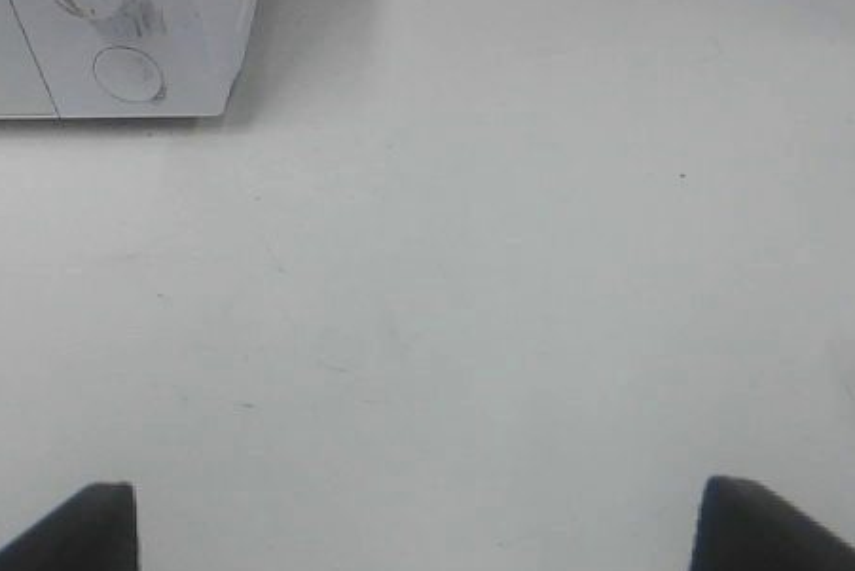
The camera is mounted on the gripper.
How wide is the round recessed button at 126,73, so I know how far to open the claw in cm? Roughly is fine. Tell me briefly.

4 centimeters or so.

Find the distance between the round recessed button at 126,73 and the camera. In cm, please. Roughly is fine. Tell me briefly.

Around 50 centimeters.

